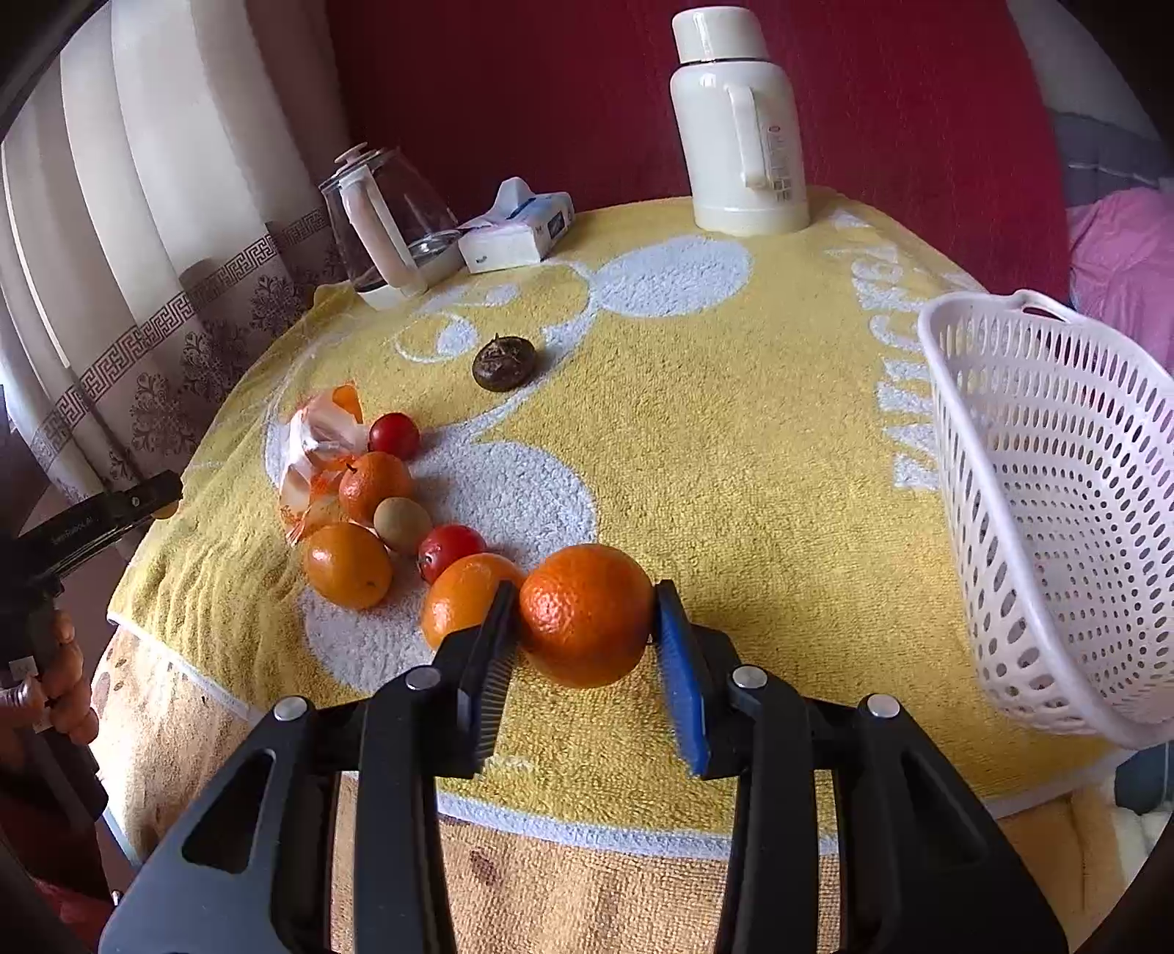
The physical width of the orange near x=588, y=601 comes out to 1.3 in.
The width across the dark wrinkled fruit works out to 1.6 in.
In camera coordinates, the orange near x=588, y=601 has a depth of 4.1 in.
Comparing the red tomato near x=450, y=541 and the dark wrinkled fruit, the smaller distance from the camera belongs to the red tomato.
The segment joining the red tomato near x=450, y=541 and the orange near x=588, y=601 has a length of 3.4 in.
